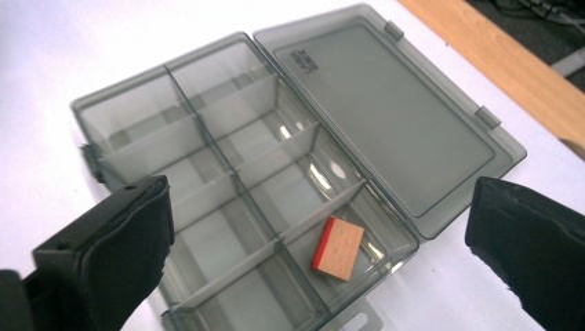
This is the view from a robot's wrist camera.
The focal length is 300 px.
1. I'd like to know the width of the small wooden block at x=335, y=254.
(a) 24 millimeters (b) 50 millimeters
a
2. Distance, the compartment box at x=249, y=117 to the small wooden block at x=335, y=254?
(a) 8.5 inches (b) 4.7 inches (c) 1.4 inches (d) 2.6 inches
b
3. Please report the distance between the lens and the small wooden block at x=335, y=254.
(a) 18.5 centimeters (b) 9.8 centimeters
a
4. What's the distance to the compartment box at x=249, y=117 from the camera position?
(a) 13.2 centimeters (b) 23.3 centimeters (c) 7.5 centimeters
b
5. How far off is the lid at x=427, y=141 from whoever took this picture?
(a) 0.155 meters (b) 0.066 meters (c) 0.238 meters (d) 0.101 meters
c
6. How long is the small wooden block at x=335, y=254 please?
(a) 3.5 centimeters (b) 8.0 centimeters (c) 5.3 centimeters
a
